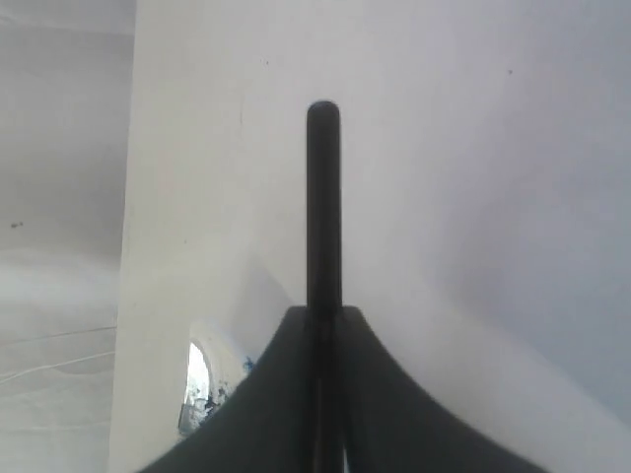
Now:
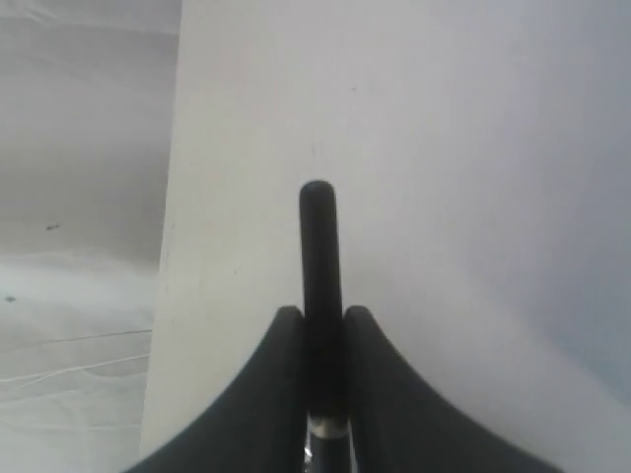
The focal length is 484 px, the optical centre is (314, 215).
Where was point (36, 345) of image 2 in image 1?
[5, 344]
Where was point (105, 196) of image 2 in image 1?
[66, 193]
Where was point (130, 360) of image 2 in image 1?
[99, 356]
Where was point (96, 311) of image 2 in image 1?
[62, 308]
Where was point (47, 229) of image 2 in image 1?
[11, 227]
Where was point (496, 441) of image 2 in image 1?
on the gripper
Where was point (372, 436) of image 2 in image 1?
on the gripper
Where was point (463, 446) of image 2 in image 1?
on the gripper
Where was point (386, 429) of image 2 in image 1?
on the gripper
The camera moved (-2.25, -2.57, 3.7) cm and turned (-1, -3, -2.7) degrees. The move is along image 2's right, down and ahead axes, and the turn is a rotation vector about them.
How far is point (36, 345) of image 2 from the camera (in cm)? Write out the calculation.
In image 1: (5, 344)
Lens distortion: small
With the camera's turn undone = (5, 344) rotated by (1, 3, 2.7) degrees = (35, 318)
Parallax in y = 318 - 345 = -27 px
Pixels from centre = 318 - 215 = 103 px
Depth = (focal length · move down - pixels from centre · move ahead) / parallax = (484 · (-2.57) - 103 · 3.7) / (-27) = (-1243.88 - 381.1) / (-27) = -1624.98 / (-27) = 60.2 cm
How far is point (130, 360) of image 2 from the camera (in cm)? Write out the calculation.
In image 1: (99, 356)
Lens distortion: small
With the camera's turn undone = (99, 356) rotated by (1, 3, 2.7) degrees = (124, 335)
Parallax in y = 335 - 360 = -25 px
Pixels from centre = 335 - 215 = 120 px
Depth = (focal length · move down - pixels from centre · move ahead) / parallax = (484 · (-2.57) - 120 · 3.7) / (-25) = (-1243.88 - 444) / (-25) = -1687.88 / (-25) = 67.5 cm
